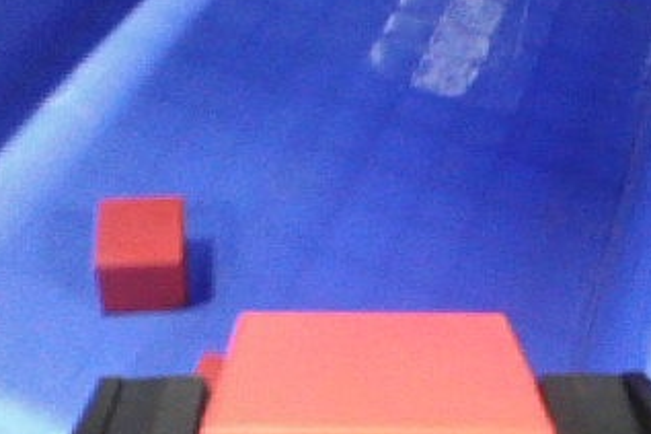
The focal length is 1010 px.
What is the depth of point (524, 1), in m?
0.61
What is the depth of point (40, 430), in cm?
21.9
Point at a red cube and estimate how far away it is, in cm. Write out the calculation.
Position in the image: (142, 229)
Edges: (140, 198), (140, 309)
Size in the image = 309 - 198 = 111 px
True size ~ 4.7 cm
Depth = focal length * true size / size in the image = 1010 * 4.7 / 111 = 42.8 cm
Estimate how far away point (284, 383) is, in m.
0.10
